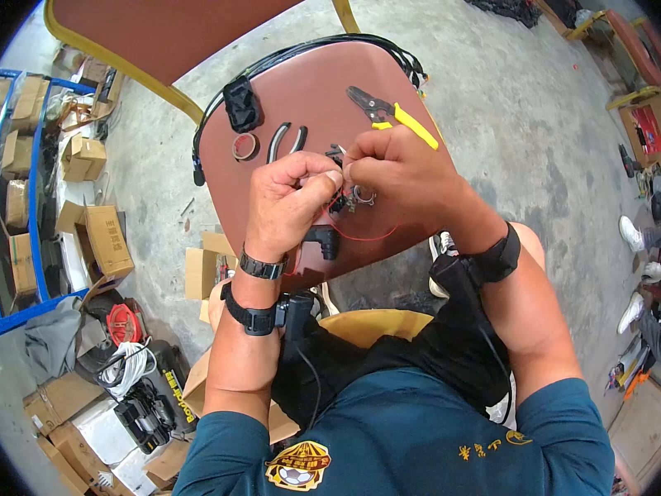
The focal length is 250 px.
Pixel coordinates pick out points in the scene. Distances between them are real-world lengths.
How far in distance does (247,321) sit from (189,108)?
17.39 inches

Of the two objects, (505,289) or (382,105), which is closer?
(505,289)

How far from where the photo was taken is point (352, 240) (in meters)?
0.358

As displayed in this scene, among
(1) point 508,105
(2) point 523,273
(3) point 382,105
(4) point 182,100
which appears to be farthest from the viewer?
(1) point 508,105

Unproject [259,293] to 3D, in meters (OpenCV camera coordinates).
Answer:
(-0.077, 0.049, 0.266)

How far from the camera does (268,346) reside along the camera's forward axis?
0.964 ft

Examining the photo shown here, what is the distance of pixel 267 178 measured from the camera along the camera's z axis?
0.727 feet

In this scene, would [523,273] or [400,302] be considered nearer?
[523,273]

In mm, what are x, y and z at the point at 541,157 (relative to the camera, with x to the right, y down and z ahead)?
(788, -344, 660)

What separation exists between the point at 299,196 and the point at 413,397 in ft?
1.004

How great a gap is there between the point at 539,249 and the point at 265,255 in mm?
348

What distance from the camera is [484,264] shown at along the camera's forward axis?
220 mm

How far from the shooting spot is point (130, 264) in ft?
3.419

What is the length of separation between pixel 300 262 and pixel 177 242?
856 millimetres

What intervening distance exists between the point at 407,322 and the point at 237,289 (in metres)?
0.417

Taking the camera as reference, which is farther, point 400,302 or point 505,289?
point 400,302

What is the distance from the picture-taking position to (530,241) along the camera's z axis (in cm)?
26.3

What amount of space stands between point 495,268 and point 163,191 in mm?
1218

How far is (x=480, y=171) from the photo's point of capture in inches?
28.41

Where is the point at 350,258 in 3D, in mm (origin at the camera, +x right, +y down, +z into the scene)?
(29, 16, 376)

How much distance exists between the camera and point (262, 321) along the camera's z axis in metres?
0.276

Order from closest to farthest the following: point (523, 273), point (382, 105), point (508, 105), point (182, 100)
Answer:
point (523, 273)
point (382, 105)
point (182, 100)
point (508, 105)

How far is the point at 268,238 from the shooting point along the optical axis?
0.237 meters
